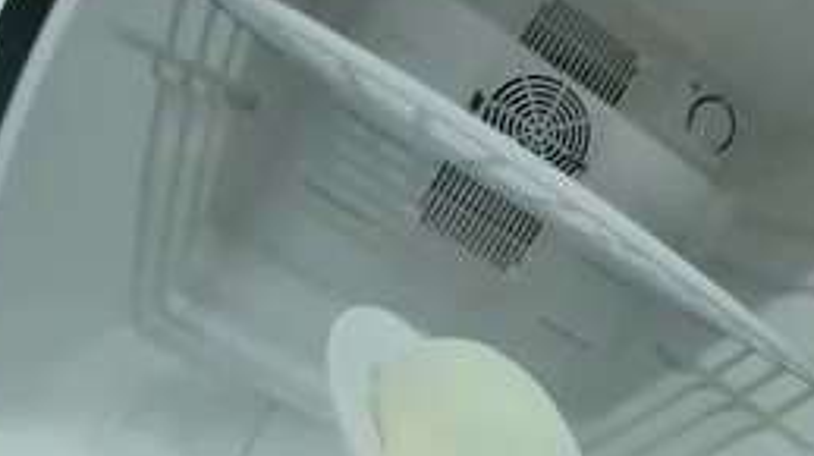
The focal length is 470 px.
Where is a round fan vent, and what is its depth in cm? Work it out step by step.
Location: (535, 111)
Opposite edges: (501, 86), (588, 143)
Size in pixels = sqrt((588 - 501)^2 + (143 - 86)^2) = 104 px
Actual size ≈ 7.3 cm
Distance = focal length * actual size / size in pixels = 470 * 7.3 / 104 = 33.0 cm
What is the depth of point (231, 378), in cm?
29.3
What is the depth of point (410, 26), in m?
0.297
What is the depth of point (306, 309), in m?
0.329
